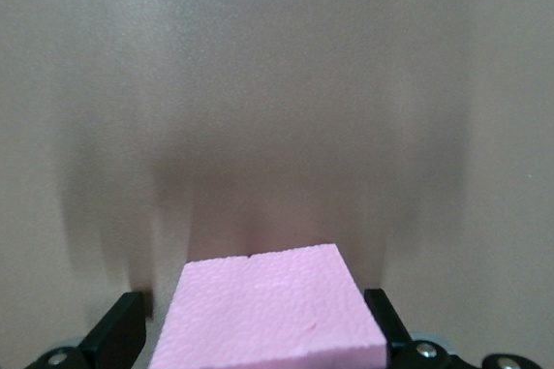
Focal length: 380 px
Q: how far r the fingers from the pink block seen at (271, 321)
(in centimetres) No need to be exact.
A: It measures 6 centimetres.
